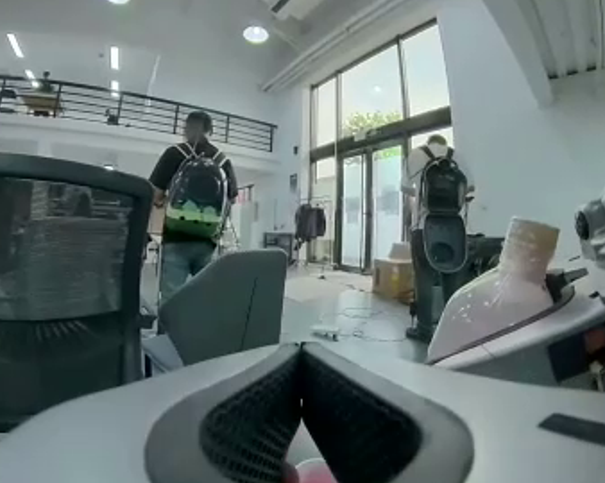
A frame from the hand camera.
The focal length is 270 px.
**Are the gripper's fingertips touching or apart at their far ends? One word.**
Touching

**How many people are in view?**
There are two people in view.

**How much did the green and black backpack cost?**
The photo can't show what the backpack cost.

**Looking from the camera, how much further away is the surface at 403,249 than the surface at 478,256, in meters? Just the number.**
1.15

